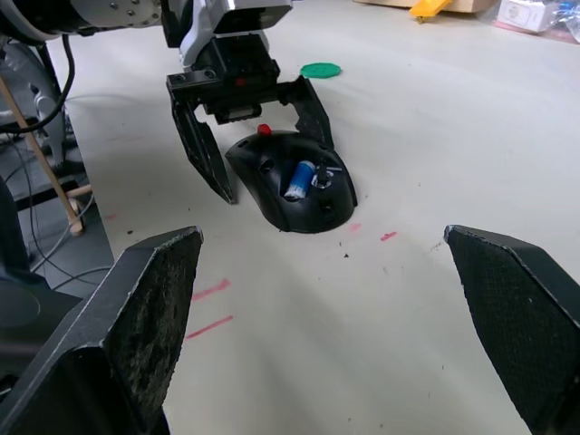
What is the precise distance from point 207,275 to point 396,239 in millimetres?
103

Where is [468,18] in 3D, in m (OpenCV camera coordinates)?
(0.329, -0.358, 0.638)

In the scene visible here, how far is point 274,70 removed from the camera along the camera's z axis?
0.241 metres

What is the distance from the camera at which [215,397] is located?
5.21 inches

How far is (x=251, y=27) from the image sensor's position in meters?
0.226

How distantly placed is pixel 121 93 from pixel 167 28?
18.1 centimetres

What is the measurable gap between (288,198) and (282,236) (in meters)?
0.022

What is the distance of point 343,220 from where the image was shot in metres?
0.208

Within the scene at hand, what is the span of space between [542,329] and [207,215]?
18.5 centimetres

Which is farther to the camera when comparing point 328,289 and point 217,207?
point 217,207

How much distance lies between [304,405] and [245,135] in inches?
8.76

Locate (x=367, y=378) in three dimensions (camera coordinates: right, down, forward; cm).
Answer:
(3.0, 6.2, 13.4)

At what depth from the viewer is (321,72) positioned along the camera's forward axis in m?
0.411

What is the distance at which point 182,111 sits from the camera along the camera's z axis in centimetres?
23.1

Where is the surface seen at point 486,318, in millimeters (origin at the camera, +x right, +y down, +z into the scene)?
(46, 24, 82)

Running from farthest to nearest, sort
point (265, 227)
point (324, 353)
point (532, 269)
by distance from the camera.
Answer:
point (265, 227)
point (324, 353)
point (532, 269)

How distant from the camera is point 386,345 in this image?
5.66 inches

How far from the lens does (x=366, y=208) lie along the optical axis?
0.217 m

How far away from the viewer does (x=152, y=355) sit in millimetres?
68

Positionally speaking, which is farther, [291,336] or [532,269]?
[291,336]

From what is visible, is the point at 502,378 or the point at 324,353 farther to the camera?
the point at 324,353

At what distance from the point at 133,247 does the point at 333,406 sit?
9.4cm

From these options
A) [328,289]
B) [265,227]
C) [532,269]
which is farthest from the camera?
[265,227]
